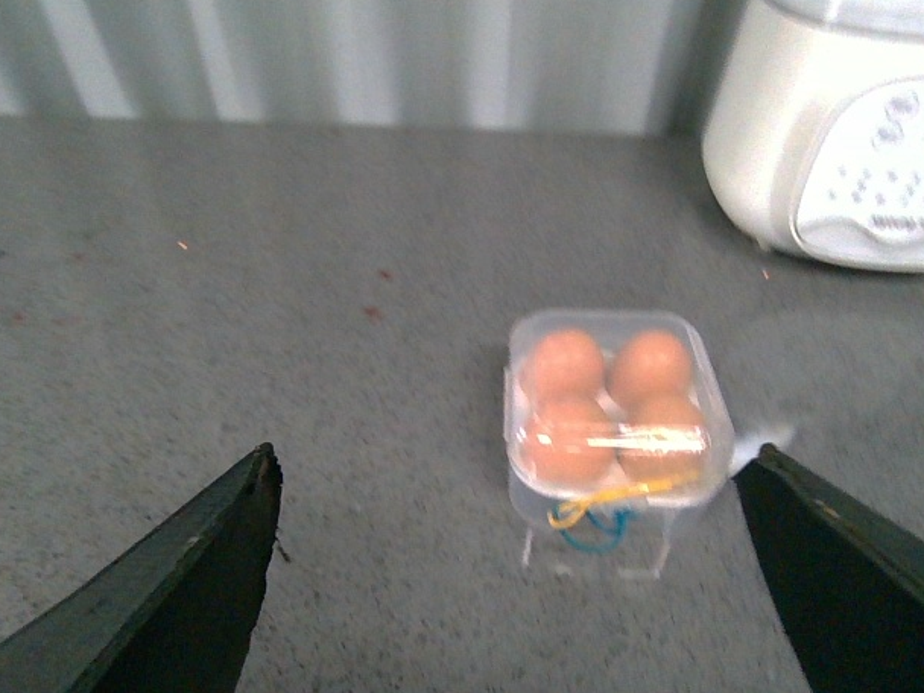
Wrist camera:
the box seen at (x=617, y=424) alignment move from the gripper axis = Right 65 mm, then down 100 mm.
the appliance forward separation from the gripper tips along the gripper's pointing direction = 320 mm.
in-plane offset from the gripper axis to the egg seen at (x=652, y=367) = Right 88 mm, then down 90 mm.
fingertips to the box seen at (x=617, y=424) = 184 mm.
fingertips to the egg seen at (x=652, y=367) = 212 mm.
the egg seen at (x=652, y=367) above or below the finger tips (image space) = Above.
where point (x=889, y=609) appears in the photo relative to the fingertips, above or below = Below.
